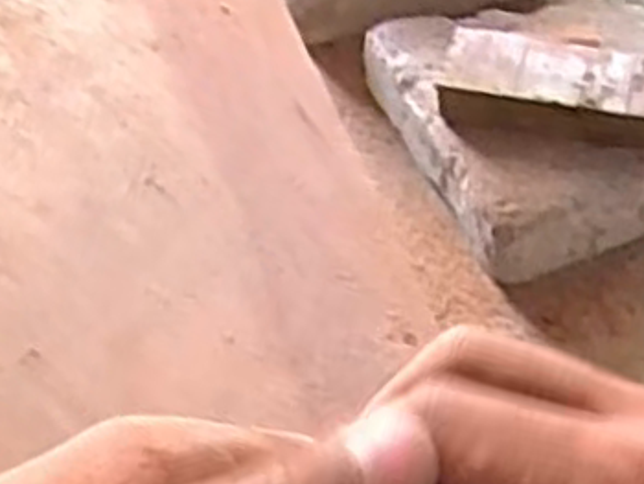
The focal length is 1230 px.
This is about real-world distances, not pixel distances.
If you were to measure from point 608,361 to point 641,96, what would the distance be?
160mm

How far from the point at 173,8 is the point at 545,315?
0.974 ft

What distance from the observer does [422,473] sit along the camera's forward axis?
22.2 centimetres

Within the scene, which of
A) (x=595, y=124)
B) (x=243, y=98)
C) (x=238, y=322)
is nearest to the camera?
(x=238, y=322)

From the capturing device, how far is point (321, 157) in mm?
558

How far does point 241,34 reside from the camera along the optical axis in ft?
2.012

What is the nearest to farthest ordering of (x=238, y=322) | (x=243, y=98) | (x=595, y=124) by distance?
(x=238, y=322) → (x=243, y=98) → (x=595, y=124)

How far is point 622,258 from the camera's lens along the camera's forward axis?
0.776 metres

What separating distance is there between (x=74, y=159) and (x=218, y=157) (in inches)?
2.63

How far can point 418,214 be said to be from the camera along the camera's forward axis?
810mm

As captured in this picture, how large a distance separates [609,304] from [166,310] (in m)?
0.337

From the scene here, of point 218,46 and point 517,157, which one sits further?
point 517,157

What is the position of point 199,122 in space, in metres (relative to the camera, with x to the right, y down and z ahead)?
(-0.057, -0.056, 0.579)

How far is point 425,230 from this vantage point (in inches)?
31.57

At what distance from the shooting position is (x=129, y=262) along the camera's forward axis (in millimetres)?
536

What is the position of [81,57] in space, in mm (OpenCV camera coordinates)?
(-118, -91, 615)

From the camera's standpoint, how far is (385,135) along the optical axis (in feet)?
2.834

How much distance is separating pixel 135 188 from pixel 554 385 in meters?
0.350

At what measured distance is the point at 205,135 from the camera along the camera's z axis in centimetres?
57.4

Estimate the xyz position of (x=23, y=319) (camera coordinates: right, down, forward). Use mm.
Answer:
(-124, 32, 520)

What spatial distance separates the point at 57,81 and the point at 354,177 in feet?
0.523

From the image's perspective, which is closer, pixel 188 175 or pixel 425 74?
pixel 188 175
